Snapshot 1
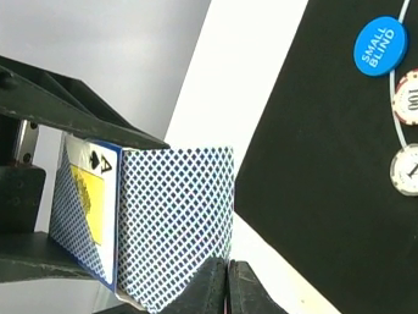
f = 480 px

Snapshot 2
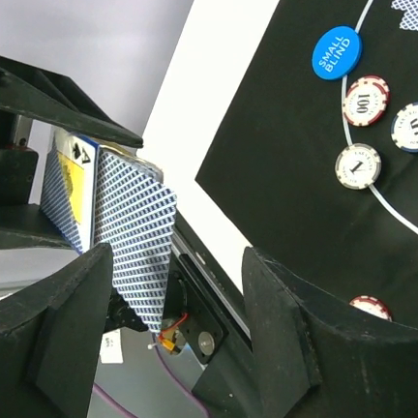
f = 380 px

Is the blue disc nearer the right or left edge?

Right

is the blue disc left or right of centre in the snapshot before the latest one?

Right

